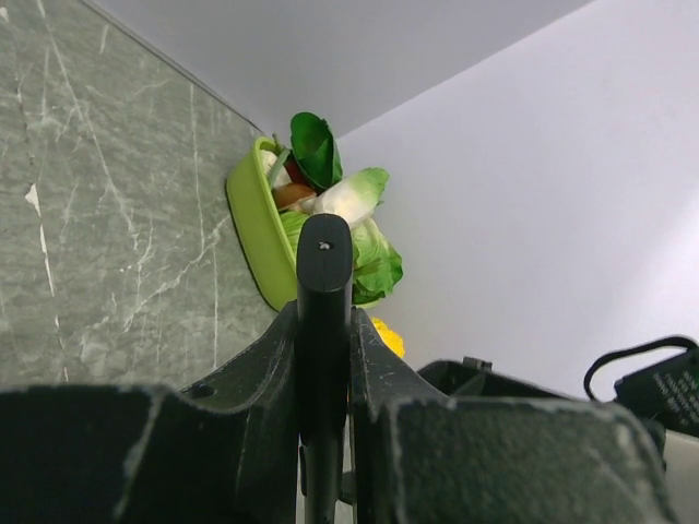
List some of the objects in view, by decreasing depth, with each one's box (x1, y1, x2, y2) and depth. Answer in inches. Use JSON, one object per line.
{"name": "brown onion", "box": [272, 183, 316, 211], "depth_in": 24.6}
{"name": "green cabbage", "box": [280, 211, 309, 261], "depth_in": 22.9}
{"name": "green plastic basket", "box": [226, 138, 296, 311], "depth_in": 22.4}

